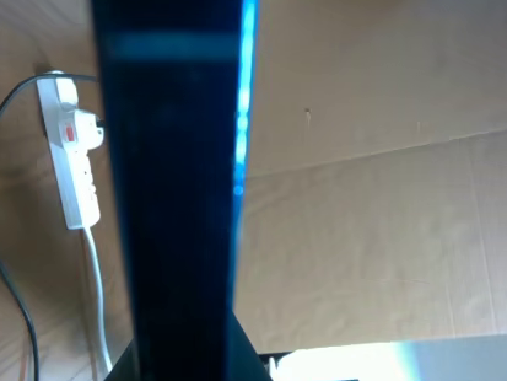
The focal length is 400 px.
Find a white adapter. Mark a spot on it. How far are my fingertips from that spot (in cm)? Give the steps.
Where the fingertips would meet: pixel (193, 327), depth ~ 9.5 cm
White adapter: pixel (75, 134), depth ~ 48.8 cm
Ahead = object depth - fingertip depth = 48.8 - 9.5 = 39.3 cm
Right of the fingertips ~ -14.8 cm
Down from the fingertips ~ -9.6 cm
Total distance = sqrt(ahead**2 + right**2 + down**2) = sqrt(39.3**2 + (-14.8)**2 + (-9.6)**2) = 43.1 cm
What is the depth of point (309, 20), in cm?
83.7
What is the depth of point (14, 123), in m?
0.45
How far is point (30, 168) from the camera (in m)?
0.47
